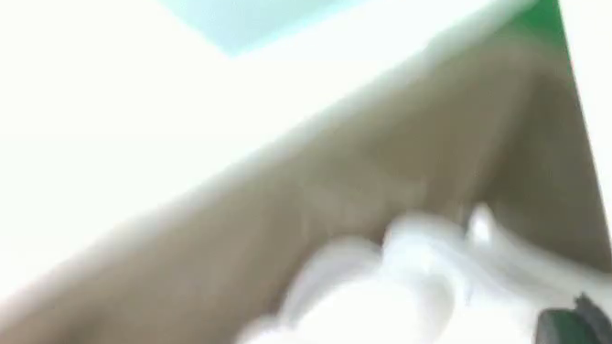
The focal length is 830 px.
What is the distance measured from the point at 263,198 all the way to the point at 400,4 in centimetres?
8.5

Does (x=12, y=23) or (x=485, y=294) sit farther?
(x=12, y=23)

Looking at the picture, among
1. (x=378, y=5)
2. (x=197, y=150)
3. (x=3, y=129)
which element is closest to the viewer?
(x=197, y=150)

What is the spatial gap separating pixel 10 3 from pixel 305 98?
26.2cm

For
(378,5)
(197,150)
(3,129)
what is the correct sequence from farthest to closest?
(3,129)
(378,5)
(197,150)

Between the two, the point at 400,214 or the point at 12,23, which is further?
the point at 12,23

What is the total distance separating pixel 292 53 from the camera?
250 mm

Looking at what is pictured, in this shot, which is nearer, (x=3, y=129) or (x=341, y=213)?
(x=341, y=213)

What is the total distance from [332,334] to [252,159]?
0.073 m

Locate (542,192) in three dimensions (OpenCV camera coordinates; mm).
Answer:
(99, 9, 343)

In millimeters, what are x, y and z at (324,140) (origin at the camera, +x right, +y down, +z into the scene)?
(6, -10, 256)

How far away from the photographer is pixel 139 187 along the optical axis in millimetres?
203

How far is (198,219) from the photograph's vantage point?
8.86 inches

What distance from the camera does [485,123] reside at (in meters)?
0.334

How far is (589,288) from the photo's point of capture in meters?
0.306

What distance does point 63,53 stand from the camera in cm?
42.0

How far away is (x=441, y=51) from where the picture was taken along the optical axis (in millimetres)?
286

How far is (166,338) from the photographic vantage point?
0.814 ft

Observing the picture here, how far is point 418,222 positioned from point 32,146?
0.575 feet

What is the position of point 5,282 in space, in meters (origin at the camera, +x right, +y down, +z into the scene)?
(-0.061, 0.023, 0.177)

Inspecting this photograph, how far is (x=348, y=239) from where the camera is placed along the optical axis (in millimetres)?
297

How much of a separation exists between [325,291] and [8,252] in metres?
0.122

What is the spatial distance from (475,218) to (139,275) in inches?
6.97
